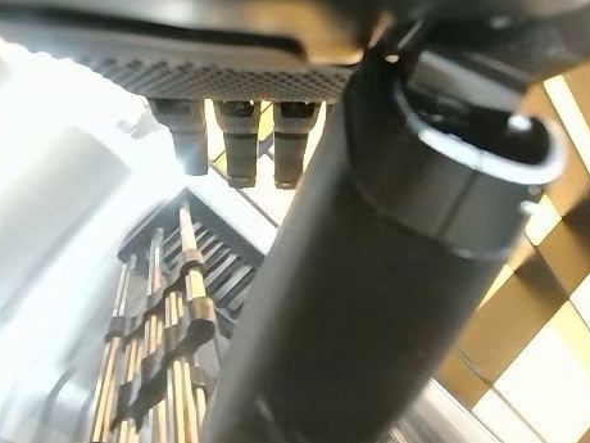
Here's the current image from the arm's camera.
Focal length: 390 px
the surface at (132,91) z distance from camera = 0.08 metres
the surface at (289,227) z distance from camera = 0.06 metres
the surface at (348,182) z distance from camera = 0.05 metres
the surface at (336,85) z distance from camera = 0.07 metres
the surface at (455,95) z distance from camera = 0.05 metres
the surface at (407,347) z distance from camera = 0.06 metres
